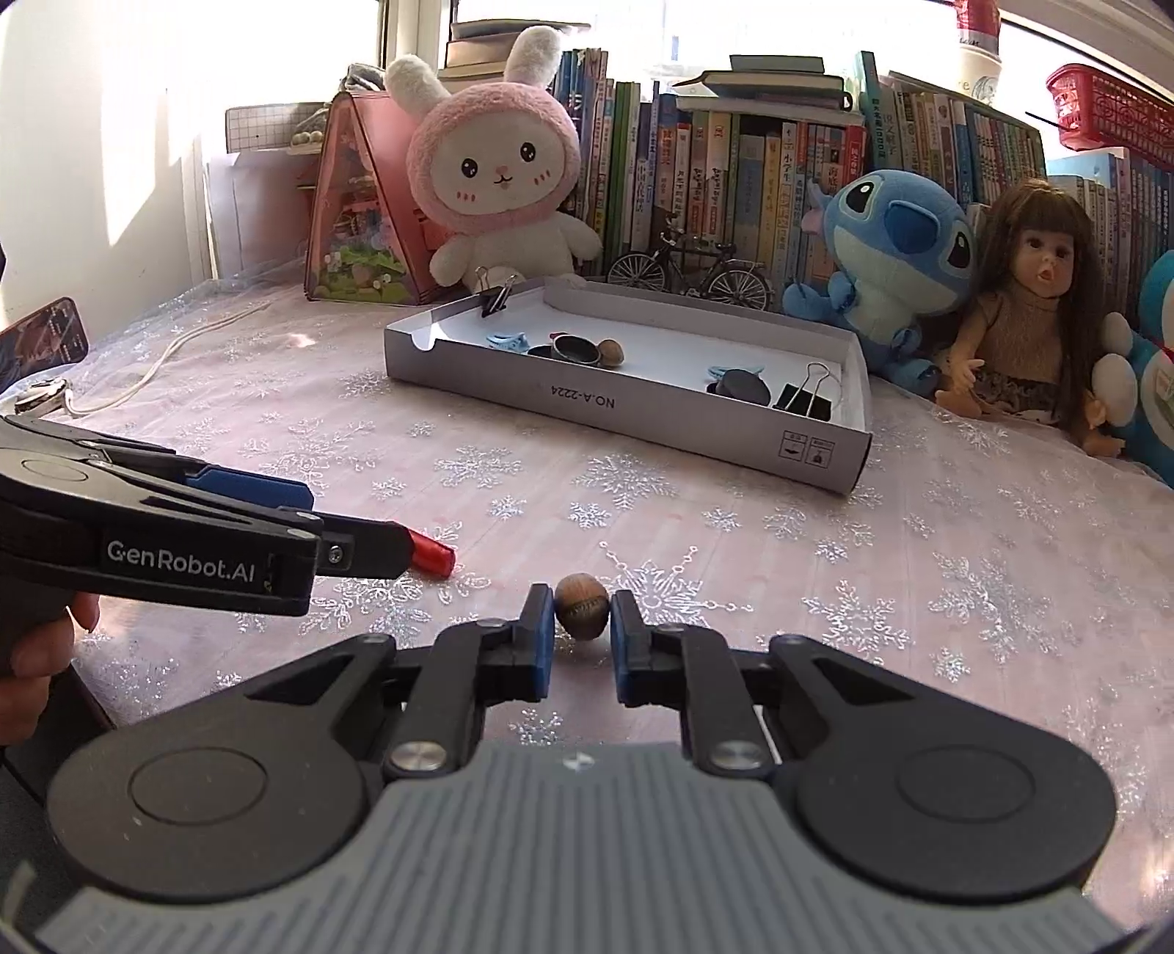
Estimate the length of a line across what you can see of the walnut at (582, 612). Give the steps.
Real size ≈ 1.8 cm
Edges: (582, 573), (582, 641)
Size in the image = 641 - 573 = 68 px
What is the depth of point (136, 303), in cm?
49.2
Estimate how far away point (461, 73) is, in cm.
55.3
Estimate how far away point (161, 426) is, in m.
0.286
